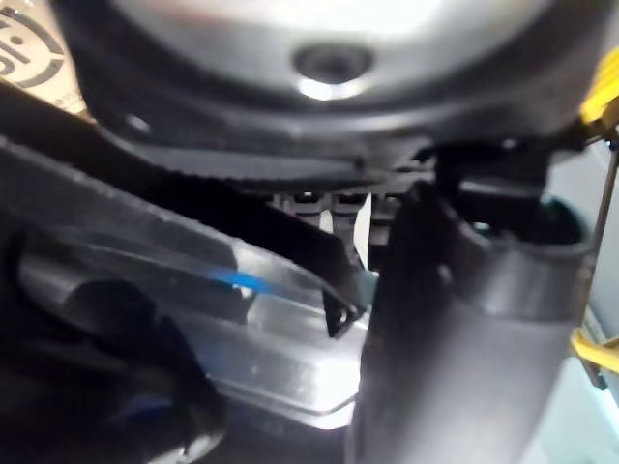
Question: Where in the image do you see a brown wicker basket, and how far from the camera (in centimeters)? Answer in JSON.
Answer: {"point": null, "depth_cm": null}

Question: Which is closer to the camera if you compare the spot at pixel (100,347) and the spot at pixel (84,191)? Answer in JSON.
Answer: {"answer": "spot at pixel (84,191)"}

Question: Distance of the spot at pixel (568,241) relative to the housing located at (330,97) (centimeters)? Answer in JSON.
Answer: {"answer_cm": 4}

